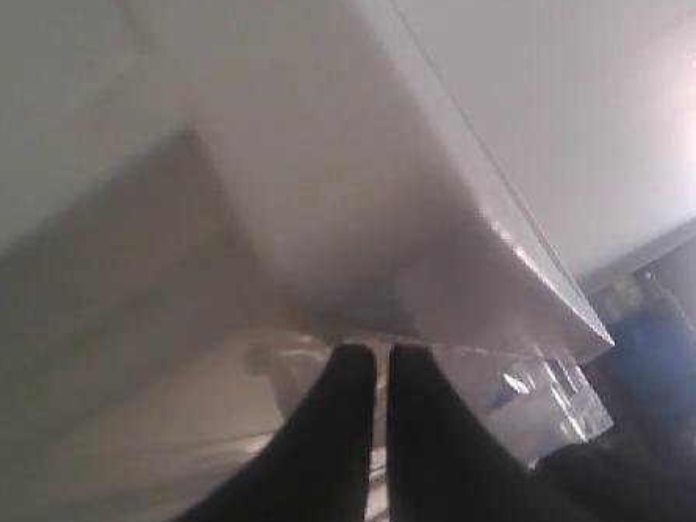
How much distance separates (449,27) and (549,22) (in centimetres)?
11.5

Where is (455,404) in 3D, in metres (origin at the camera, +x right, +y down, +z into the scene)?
(0.014, 0.018, 0.097)

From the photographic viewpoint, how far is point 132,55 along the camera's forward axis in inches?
2.95

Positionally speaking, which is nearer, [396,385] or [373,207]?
[373,207]

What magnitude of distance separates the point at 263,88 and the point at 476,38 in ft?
1.76

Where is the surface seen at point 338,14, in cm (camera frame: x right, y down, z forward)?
(-0.1, -2.3, 7.0)

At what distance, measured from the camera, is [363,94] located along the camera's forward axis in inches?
2.68

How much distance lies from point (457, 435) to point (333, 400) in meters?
0.02

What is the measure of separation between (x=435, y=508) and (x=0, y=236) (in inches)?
1.96

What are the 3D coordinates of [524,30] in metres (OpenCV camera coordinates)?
(0.141, -0.184, 0.600)

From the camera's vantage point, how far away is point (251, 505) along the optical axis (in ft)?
0.23

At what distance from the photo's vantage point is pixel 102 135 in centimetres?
7.5

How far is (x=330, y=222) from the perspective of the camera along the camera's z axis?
0.223 ft

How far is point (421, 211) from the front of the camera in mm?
68

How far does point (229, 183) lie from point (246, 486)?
0.095 feet

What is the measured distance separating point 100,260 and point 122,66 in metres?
0.02

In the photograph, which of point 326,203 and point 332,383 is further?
point 332,383

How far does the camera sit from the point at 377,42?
6.9 cm

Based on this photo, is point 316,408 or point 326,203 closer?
point 326,203

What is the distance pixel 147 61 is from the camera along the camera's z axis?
74 mm

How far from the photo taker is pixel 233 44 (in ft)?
0.24
